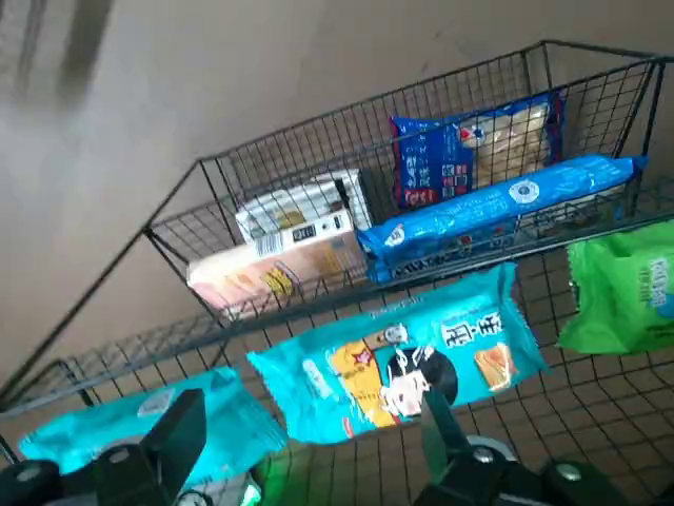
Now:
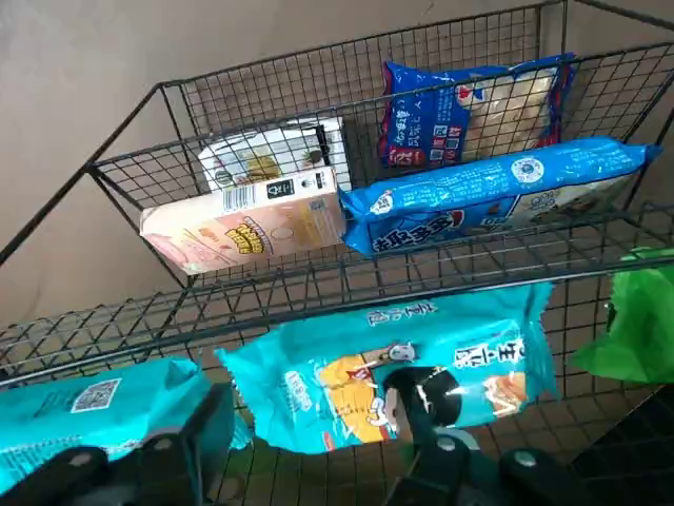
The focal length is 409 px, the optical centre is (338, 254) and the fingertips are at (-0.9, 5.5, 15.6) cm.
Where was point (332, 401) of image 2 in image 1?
[347, 388]
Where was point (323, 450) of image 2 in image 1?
[345, 437]
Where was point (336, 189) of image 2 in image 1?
[352, 227]
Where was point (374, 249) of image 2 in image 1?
[394, 279]
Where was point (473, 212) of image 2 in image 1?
[480, 235]
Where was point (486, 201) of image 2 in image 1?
[489, 224]
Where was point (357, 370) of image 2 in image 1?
[360, 352]
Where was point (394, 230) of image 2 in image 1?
[410, 259]
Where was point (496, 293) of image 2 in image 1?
[472, 280]
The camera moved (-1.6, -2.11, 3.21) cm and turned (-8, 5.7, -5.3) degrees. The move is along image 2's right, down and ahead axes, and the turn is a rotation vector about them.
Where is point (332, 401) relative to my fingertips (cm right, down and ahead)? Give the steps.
In image 1: (347, 388)
Lens distortion: small
Corrected for the turn = (347, 388) rotated by (8, -5.7, 5.3) degrees = (297, 326)
Shift in y = 326 − 401 = -75 px
Pixels from centre = 326 − 254 = 72 px
Depth = (focal length × move down − pixels from centre × move ahead) ÷ shift = (409 × (-2.11) − 72 × 3.21) ÷ (-75) = (-862.99 − 231.12) ÷ (-75) = -1094.11 ÷ (-75) = 14.6 cm
Right of the camera = (x − centre x) × depth ÷ focal length = (332 − 338) × 14.6 ÷ 409 = -0.2 cm
Down from the camera = (y − centre y) × depth ÷ focal length = (401 − 254) × 14.6 ÷ 409 = 5.2 cm
From the fingertips = (right, down, depth) − fingertips = (-0.2, 5.2, 14.6) − (-0.9, 5.5, 15.6) = (0.7, -0.3, -1.0) cm
Is that point where the fingertips would close? yes
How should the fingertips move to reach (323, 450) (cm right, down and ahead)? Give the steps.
In image 1: (345, 437)
Lens distortion: small
Corrected for the turn = (345, 437) rotated by (8, -5.7, 5.3) degrees = (291, 371)
Shift in y = 371 − 450 = -79 px
Pixels from centre = 371 − 254 = 117 px
Depth = (focal length × move down − pixels from centre × move ahead) ÷ shift = (409 × (-2.11) − 117 × 3.21) ÷ (-79) = (-862.99 − 375.57) ÷ (-79) = -1238.56 ÷ (-79) = 15.7 cm
Right of the camera = (x − centre x) × depth ÷ focal length = (323 − 338) × 15.7 ÷ 409 = -0.6 cm
Down from the camera = (y − centre y) × depth ÷ focal length = (450 − 254) × 15.7 ÷ 409 = 7.5 cm
From the fingertips = (right, down, depth) − fingertips = (-0.6, 7.5, 15.7) − (-0.9, 5.5, 15.6) = (0.3, 2.0, 0.1) cm
Is that point where the fingertips would close? no
